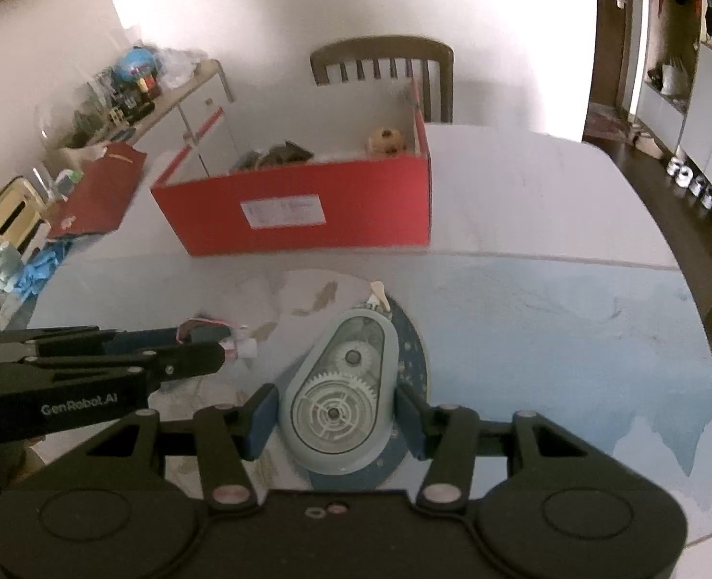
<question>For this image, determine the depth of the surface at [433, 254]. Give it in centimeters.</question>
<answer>34.9 cm</answer>
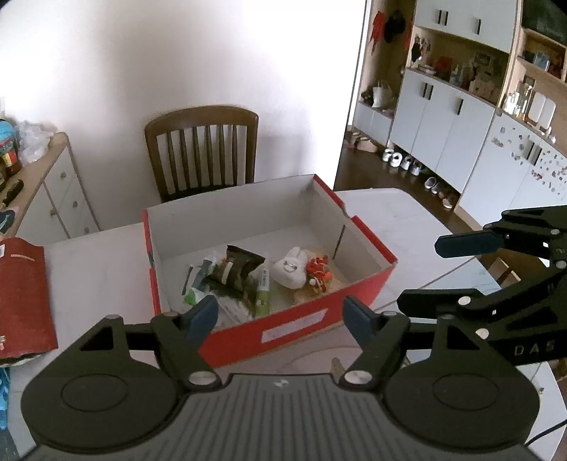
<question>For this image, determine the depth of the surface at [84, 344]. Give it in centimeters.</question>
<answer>6.4 cm</answer>
